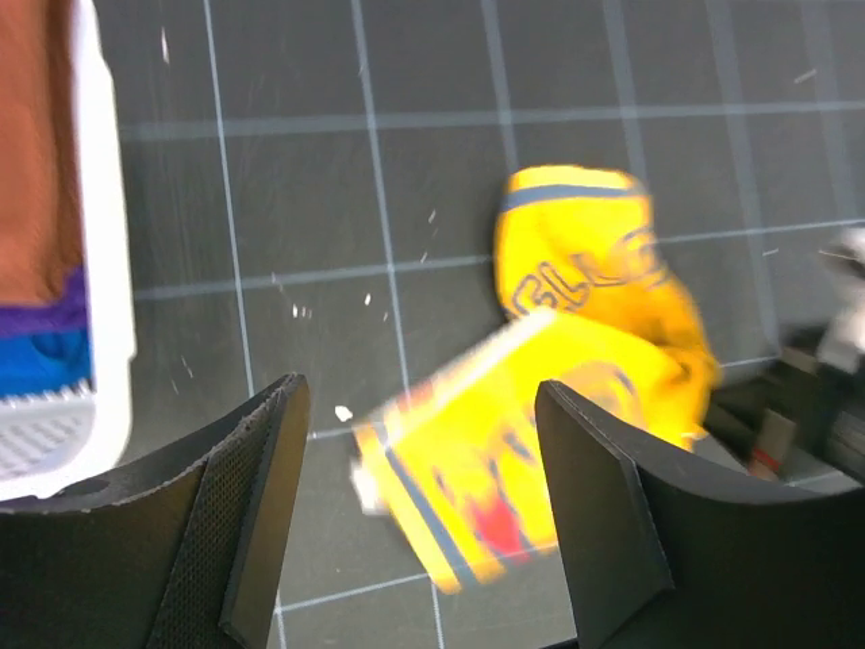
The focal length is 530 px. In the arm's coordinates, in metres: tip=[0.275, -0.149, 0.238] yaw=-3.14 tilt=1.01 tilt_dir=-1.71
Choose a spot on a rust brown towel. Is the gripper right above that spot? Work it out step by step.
Rust brown towel: pixel (41, 219)
Going straight down, the gripper lands at: (353, 392)
Error right in the image ≈ -0.151 m
Error up in the image ≈ 0.077 m
Image right, in the arm's axes = (cos(yaw), sin(yaw)) = (cos(-3.14), sin(-3.14)) = (-1.000, -0.002)
Image up, in the arm's axes = (-sin(yaw), cos(yaw)) = (0.002, -1.000)
Move = error right × image right + error up × image up = -0.151 × (-1.000, -0.002) + 0.077 × (0.002, -1.000) = (0.151, -0.077) m
Target = tip + move = (0.275, -0.149) + (0.151, -0.077) = (0.426, -0.226) m
Distance to move = √(0.151² + (-0.077)²) = 0.169 m
Lined up (within 0.02 m)? 0.169 ≥ 0.02, so no
